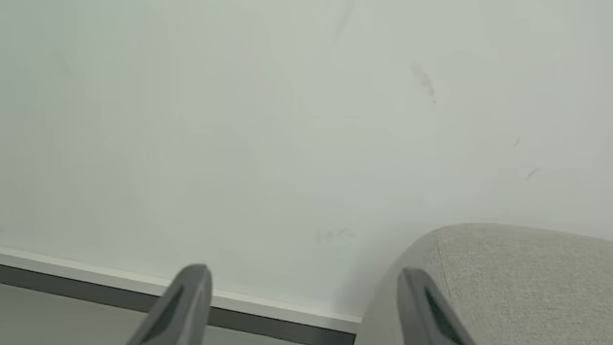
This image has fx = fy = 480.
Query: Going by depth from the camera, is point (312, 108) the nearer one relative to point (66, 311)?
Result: yes
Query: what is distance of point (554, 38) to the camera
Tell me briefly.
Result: The camera sees point (554, 38) at a depth of 530mm.
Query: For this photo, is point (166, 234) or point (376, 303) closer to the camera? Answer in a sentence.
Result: For point (166, 234) versus point (376, 303), closer to the camera is point (376, 303).
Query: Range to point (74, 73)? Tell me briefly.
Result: Point (74, 73) sits 601mm from the camera.
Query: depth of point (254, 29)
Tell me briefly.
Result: The scene depth at point (254, 29) is 560mm.
